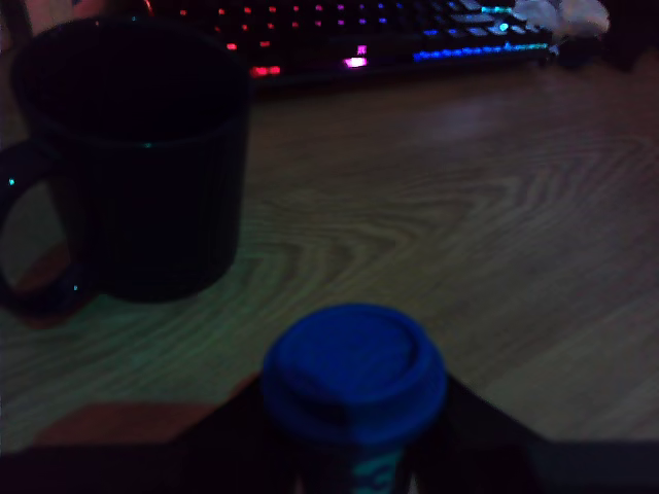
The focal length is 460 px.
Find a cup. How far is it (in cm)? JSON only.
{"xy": [353, 380], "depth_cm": 8.2}
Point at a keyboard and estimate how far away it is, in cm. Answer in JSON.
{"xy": [291, 41], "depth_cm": 32.0}
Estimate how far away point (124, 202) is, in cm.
16.5
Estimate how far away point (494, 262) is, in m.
0.282
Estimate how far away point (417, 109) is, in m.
0.367
